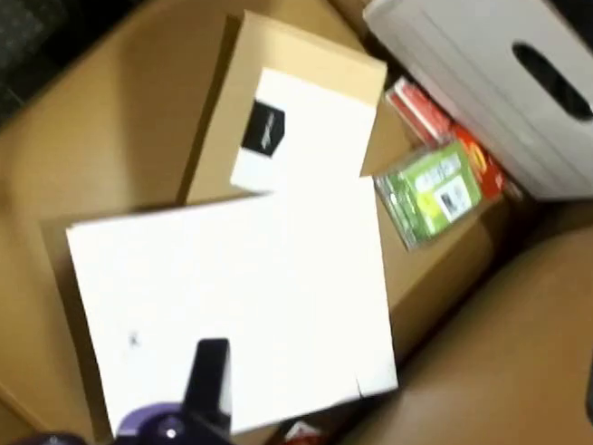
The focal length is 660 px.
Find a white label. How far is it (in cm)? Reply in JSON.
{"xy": [314, 131], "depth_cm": 69.4}
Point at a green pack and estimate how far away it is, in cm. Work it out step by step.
Position in the image: (432, 190)
Opposite edges: (412, 153), (449, 226)
Size in the image = √((449 − 412)² + (226 − 153)²) = 82 px
True size ≈ 9.2 cm
Distance from the camera = focal length × true size ÷ size in the image = 660 × 9.2 ÷ 82 = 74.0 cm
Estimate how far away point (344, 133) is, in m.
0.70
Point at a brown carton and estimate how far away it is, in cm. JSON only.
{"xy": [287, 55], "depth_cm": 68.8}
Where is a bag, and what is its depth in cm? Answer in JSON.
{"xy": [241, 307], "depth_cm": 68.3}
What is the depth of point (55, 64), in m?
1.10
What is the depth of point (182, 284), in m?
0.68
